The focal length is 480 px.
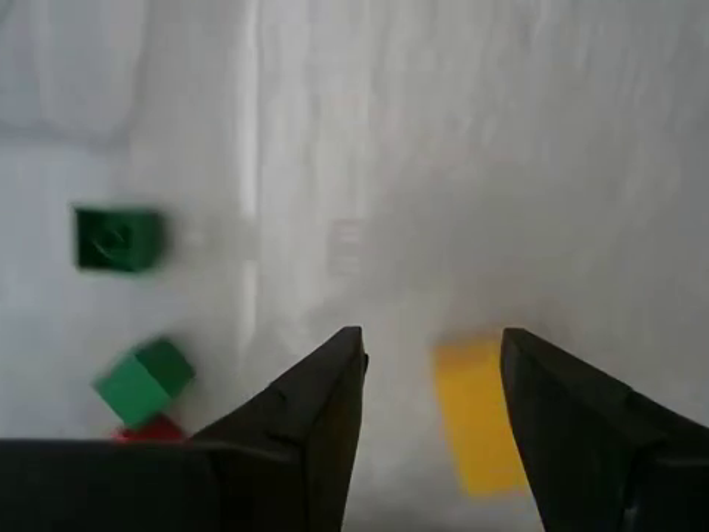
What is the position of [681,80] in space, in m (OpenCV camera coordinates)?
(0.152, -0.086, 0.214)

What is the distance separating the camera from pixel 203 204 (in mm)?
247

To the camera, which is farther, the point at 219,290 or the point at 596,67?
the point at 219,290

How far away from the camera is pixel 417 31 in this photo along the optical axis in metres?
0.22

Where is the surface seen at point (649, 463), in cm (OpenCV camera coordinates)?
(3.4, 2.3, 5.3)

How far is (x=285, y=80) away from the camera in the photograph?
23.3 centimetres

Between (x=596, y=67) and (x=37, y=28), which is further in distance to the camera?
(x=37, y=28)

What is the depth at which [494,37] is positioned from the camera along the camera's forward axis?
221 mm

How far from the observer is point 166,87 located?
240mm

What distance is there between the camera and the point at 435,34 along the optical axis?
223 millimetres

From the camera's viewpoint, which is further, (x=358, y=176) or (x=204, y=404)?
(x=204, y=404)

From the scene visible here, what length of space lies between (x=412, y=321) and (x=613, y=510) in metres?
0.18

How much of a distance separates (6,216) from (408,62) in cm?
22.3

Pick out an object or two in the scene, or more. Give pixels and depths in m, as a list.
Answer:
- yellow brick (476,417): 0.204 m

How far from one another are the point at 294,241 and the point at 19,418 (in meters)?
0.19

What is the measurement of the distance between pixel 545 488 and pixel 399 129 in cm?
18.4

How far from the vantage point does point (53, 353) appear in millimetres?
267

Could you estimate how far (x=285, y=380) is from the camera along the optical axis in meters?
0.08
